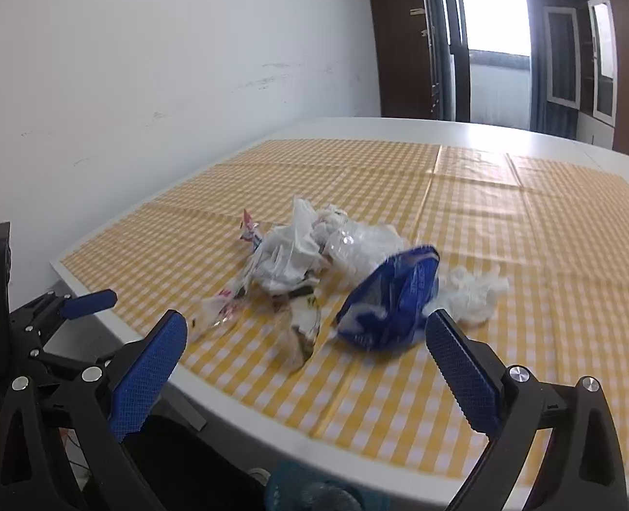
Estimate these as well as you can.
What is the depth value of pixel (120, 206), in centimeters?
The depth is 66.7 centimeters.
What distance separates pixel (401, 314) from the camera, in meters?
It's roughly 0.223 meters from the lens.
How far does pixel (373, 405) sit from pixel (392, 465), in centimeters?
~5.5 centimeters
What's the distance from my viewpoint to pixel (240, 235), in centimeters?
About 45.5 centimeters from the camera.
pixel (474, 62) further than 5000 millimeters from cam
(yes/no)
No
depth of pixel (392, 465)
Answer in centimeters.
The camera is 16.8 centimeters from pixel (392, 465).
